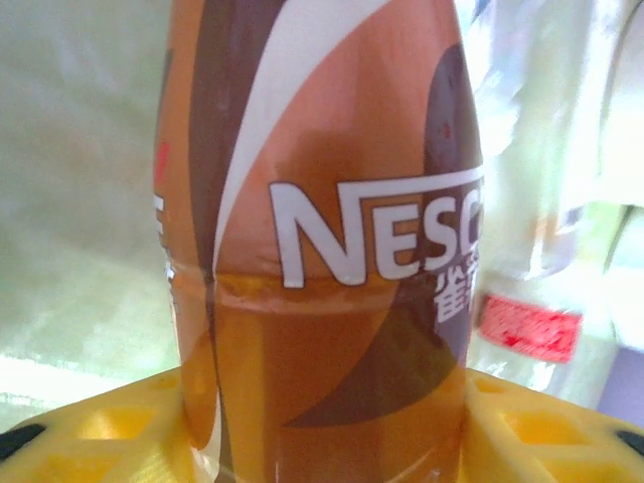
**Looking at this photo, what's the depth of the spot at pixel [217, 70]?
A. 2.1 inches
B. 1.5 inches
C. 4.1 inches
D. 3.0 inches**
A

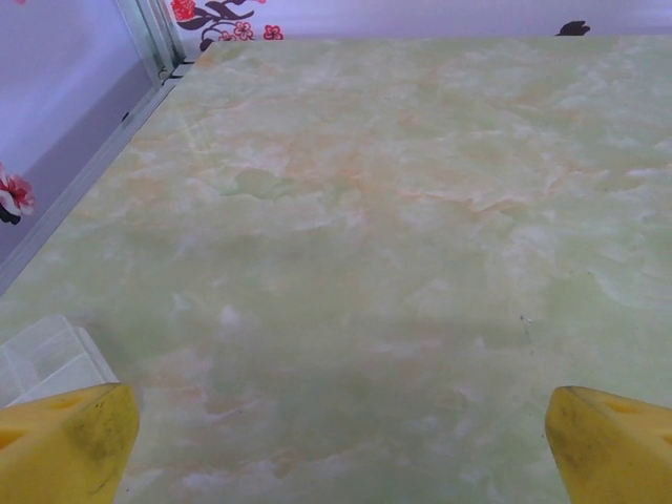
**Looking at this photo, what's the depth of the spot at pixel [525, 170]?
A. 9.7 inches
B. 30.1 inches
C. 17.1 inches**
A

